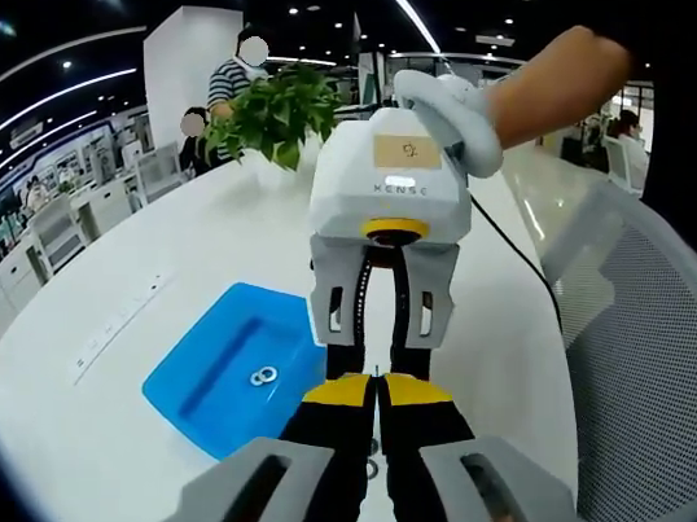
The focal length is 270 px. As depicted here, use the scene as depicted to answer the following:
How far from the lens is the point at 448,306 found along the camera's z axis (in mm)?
151

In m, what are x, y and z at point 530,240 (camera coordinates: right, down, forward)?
(0.310, -0.034, 0.393)

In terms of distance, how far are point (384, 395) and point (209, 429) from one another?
202 millimetres

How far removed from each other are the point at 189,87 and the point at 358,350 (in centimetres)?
352.0

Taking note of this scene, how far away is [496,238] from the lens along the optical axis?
409 millimetres

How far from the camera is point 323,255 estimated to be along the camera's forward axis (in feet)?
0.515

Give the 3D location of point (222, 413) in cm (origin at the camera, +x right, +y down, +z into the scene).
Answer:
(-12.2, 14.3, 20.9)

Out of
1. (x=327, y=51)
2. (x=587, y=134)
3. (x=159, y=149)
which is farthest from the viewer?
(x=327, y=51)

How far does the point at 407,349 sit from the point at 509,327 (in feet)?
0.596

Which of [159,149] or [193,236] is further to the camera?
[159,149]

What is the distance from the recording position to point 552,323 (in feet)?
0.810

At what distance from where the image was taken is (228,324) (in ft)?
0.910

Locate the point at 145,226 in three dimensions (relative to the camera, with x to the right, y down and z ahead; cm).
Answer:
(-61.1, -9.6, 65.0)

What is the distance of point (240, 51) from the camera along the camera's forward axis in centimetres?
109.4

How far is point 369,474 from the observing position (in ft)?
0.528

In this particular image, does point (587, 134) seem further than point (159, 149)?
Yes

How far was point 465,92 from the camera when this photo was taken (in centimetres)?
8.7

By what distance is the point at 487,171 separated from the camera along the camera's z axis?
0.341 ft

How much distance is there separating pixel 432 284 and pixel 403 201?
0.245ft

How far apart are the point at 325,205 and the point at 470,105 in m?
0.071

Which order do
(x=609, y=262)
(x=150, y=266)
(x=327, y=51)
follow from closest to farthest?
(x=609, y=262) → (x=150, y=266) → (x=327, y=51)

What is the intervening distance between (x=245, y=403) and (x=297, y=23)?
520.0 cm
